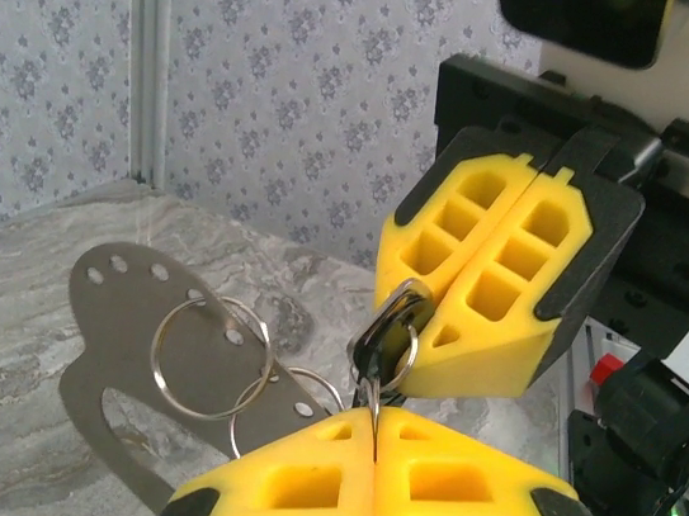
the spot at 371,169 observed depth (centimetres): 75.6
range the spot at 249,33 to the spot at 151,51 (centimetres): 17.1
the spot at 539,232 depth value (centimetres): 12.8
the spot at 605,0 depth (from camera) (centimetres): 10.3
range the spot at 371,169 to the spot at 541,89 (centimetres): 61.8
